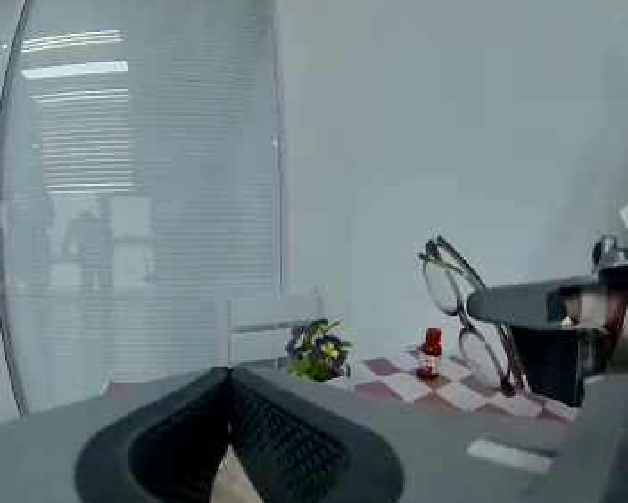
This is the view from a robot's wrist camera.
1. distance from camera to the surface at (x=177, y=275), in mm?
822mm
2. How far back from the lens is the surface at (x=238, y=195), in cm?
89.3cm
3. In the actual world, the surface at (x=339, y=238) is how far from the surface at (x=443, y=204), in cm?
42.1cm
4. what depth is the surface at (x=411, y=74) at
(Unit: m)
0.734m
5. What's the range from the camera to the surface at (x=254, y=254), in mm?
933mm
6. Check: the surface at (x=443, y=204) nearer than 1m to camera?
yes
